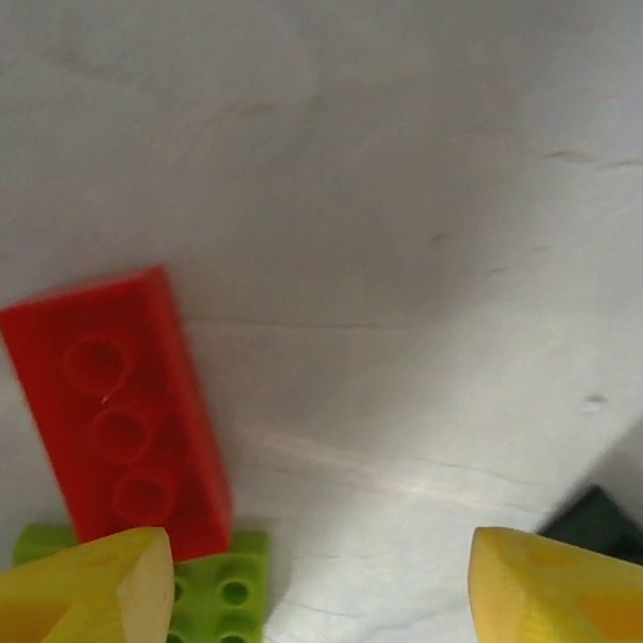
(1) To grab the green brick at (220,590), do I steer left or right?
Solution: Left
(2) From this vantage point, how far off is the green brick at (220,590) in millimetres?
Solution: 152 mm
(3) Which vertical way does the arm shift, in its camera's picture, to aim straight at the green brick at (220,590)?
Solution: Down
